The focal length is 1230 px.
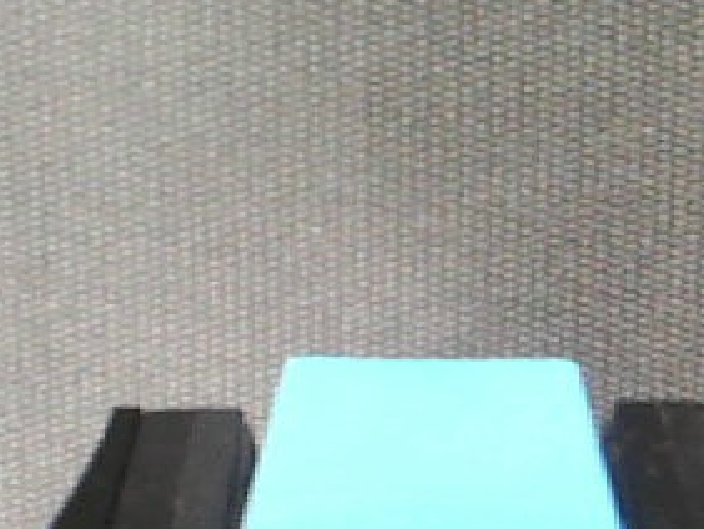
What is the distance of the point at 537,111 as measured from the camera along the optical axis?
192 millimetres

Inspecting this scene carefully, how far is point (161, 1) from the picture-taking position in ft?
0.636

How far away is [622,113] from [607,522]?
0.363 feet

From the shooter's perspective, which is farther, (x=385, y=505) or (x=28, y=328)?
(x=28, y=328)

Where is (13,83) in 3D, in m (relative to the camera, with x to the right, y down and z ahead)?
(-0.054, -0.029, 0.199)

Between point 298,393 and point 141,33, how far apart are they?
0.104 m

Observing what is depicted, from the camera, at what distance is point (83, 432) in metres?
0.212

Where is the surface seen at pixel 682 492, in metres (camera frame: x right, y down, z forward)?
(0.026, 0.018, 0.098)

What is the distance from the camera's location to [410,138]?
0.641 feet

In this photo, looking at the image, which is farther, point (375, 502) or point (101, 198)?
point (101, 198)

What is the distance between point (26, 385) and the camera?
0.689 ft

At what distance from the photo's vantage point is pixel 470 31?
19.1 centimetres

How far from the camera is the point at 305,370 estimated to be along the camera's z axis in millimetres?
110

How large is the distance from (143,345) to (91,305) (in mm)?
11

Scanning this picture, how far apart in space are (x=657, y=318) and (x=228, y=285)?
0.229ft

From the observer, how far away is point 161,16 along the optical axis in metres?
0.194

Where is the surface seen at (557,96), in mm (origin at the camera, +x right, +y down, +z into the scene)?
(32, -27, 191)

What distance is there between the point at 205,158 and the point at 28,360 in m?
0.045

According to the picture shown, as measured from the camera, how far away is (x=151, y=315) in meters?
0.206

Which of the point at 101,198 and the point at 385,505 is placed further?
the point at 101,198
